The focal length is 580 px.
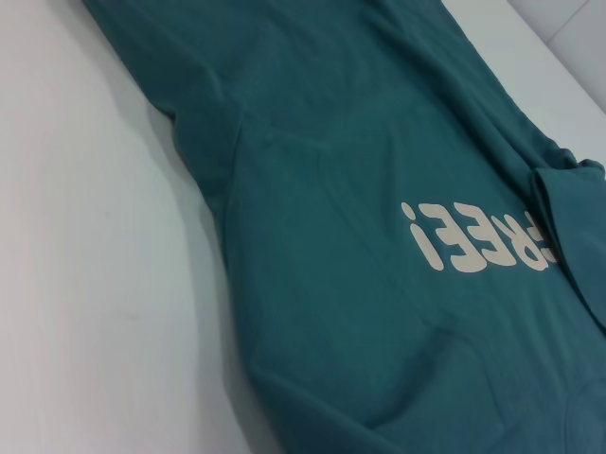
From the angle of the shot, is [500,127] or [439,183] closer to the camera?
[439,183]

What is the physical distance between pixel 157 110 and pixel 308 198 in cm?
8.9

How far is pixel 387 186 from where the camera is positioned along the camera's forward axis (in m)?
0.36

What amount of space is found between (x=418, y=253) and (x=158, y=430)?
190mm

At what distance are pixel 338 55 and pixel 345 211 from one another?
18.4 centimetres

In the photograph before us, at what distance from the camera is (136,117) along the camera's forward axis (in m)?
0.28

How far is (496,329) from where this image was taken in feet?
1.05

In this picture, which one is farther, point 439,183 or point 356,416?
point 439,183

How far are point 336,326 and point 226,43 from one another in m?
0.21

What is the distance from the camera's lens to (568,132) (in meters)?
0.68

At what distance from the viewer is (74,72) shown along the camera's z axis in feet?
0.92

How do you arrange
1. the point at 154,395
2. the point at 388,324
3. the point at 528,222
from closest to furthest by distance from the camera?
the point at 154,395 → the point at 388,324 → the point at 528,222

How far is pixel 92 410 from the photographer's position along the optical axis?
0.603 feet

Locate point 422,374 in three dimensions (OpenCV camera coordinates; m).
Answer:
(0.056, 0.064, 0.260)

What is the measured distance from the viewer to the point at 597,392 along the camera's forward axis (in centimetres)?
34.1

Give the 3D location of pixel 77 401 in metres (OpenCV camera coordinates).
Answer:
(-0.069, 0.054, 0.183)

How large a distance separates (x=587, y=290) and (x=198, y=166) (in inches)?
11.72

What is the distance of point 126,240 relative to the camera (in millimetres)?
233

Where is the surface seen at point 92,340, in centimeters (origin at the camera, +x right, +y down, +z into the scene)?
(-7.0, 3.7, 19.9)

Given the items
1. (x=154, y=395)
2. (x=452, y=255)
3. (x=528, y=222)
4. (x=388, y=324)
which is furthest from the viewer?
(x=528, y=222)

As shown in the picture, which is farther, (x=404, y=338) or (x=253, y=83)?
(x=253, y=83)

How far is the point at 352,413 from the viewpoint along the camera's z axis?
22.5 cm
